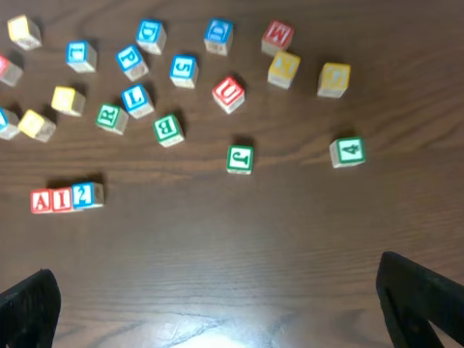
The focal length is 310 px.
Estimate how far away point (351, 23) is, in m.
0.416
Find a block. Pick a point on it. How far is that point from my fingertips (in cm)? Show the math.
Where the fingertips would meet: pixel (207, 287), depth: about 9.5 cm
Block: pixel (228, 92), depth: about 39.6 cm
Forward = object depth - fingertip depth = 39.6 - 9.5 = 30.1 cm
Right of the fingertips: about 2.7 cm
Down from the fingertips: about -13.6 cm
Total distance = sqrt(forward^2 + right^2 + down^2) = sqrt(30.1^2 + 2.7^2 + (-13.6)^2) = 33.1 cm
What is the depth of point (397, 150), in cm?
38.6
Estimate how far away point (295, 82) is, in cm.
41.6
